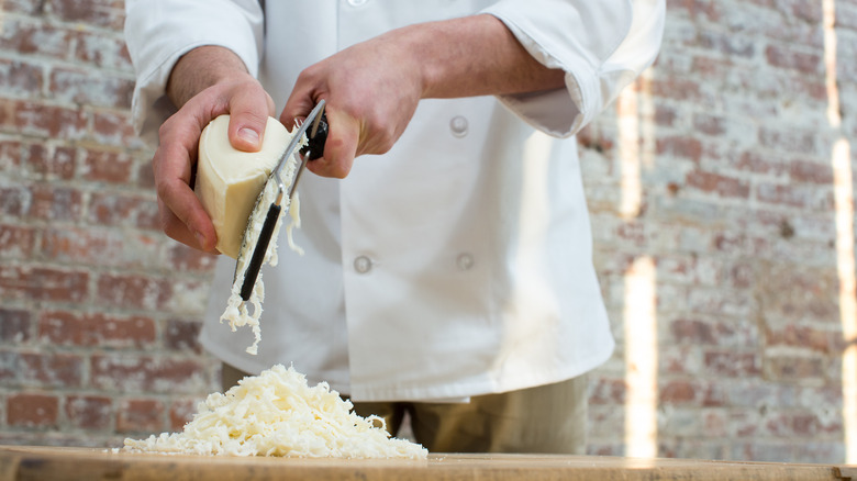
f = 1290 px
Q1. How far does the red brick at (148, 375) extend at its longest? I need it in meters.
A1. 0.20 meters.

